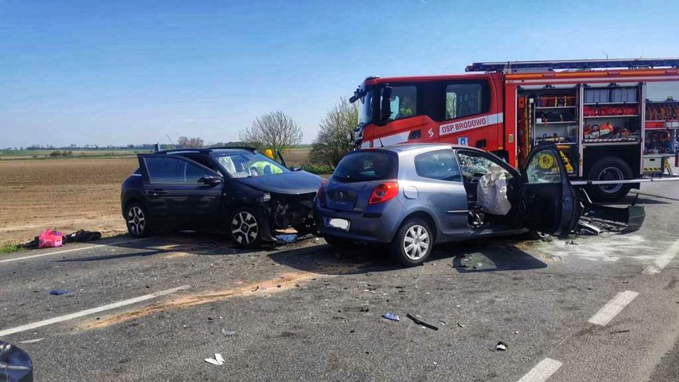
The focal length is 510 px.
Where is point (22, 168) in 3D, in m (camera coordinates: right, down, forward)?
(-32.47, -2.26, 52.44)

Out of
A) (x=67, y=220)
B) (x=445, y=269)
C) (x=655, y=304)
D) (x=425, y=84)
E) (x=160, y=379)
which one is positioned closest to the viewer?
(x=160, y=379)

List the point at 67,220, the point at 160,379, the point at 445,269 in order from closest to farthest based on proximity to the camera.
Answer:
the point at 160,379
the point at 445,269
the point at 67,220

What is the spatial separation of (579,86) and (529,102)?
1186 mm

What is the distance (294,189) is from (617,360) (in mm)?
5303

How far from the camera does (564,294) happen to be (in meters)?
5.39

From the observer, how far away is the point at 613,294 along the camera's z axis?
17.6ft

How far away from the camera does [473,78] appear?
11.5m

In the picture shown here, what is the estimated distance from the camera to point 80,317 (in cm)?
505

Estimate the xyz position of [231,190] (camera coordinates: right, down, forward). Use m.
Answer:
(-1.73, -0.01, 8.25)

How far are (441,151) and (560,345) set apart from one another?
3.66m

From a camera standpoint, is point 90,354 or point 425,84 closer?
point 90,354

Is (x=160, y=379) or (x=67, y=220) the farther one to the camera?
(x=67, y=220)

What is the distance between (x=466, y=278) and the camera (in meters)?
6.08

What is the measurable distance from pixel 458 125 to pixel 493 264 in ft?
17.8

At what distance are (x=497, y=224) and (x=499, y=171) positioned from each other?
813 millimetres

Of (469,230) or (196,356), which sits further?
(469,230)

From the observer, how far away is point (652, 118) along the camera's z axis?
1179 centimetres

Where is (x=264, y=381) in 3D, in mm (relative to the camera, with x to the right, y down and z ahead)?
(-523, 1318, 3547)

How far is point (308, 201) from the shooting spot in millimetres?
8133

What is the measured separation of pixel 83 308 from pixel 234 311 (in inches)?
65.6

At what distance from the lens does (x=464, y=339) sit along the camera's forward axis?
422 cm

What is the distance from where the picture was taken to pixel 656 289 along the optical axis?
5.49 meters
